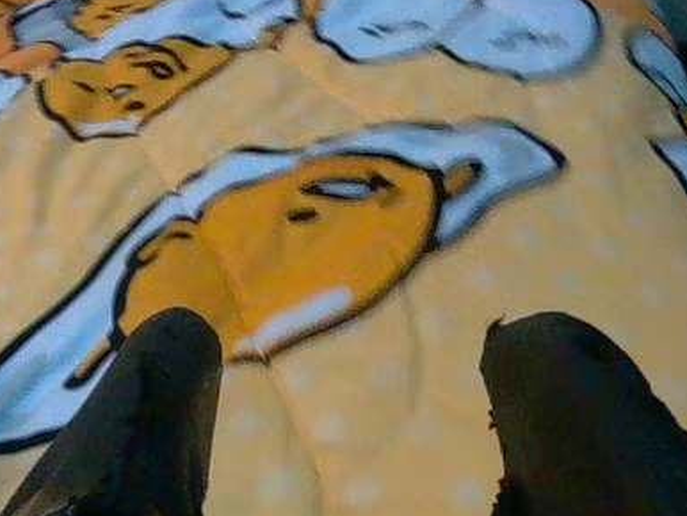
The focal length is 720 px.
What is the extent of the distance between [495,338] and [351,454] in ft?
0.42

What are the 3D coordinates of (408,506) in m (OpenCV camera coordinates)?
(0.019, 0.073, 0.209)

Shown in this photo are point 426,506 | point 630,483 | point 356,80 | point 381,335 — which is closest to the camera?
point 630,483

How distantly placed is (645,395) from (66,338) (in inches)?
10.00

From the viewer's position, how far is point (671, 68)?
1.402ft

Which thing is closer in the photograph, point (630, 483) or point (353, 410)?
point (630, 483)

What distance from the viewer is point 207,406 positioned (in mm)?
92

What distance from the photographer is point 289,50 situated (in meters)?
0.45

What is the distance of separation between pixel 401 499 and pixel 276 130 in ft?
0.71

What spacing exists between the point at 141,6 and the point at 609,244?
1.495 ft

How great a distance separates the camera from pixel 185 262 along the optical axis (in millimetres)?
304

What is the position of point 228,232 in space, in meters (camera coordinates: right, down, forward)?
(-0.050, -0.011, 0.314)

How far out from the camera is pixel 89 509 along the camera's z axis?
60 mm

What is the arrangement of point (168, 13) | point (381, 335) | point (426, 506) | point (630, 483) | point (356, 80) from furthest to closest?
point (168, 13) → point (356, 80) → point (381, 335) → point (426, 506) → point (630, 483)

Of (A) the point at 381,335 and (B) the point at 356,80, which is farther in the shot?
(B) the point at 356,80

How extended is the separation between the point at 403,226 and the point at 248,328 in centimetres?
7.6

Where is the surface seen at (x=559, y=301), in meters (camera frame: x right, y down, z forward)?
(0.076, 0.016, 0.258)

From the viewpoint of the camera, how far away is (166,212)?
1.102ft

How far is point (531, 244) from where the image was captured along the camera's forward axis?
0.916 feet

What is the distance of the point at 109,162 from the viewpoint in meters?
0.39

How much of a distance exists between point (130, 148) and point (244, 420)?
0.691 ft

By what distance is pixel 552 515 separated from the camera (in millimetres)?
80

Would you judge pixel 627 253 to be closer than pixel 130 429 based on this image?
No
